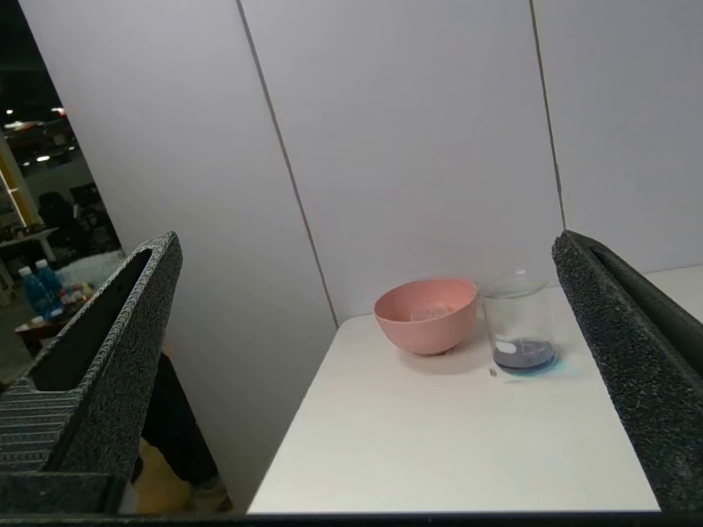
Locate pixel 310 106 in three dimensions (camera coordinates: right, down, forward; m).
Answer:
(-0.066, -0.247, 0.739)

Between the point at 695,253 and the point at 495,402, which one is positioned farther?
the point at 695,253

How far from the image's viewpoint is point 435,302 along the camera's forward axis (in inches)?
28.82

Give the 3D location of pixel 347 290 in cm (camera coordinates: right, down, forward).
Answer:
(-0.8, 4.8, 85.0)

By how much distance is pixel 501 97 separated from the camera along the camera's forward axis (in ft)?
2.232

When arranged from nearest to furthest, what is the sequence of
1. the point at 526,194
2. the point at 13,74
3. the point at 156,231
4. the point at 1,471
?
the point at 1,471 < the point at 526,194 < the point at 156,231 < the point at 13,74

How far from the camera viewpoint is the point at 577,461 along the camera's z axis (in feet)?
1.429

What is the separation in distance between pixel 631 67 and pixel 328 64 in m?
0.415

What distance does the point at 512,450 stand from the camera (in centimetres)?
46.8

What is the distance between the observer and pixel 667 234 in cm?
70.3

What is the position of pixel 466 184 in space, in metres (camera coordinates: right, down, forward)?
(0.177, -0.123, 0.737)

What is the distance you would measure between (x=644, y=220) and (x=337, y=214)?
464 mm

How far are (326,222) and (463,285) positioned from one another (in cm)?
25.4

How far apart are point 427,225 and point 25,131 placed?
3.987m

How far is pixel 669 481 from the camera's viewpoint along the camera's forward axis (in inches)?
3.19

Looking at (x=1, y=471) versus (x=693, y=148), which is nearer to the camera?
(x=1, y=471)

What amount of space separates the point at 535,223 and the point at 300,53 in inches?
17.51

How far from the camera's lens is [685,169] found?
2.186 ft

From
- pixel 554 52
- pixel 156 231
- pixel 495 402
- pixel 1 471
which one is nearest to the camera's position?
pixel 1 471

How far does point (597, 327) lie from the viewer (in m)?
0.104

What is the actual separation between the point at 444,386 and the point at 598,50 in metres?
0.488

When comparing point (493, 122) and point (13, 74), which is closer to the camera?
point (493, 122)

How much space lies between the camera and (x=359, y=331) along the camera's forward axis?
31.12 inches
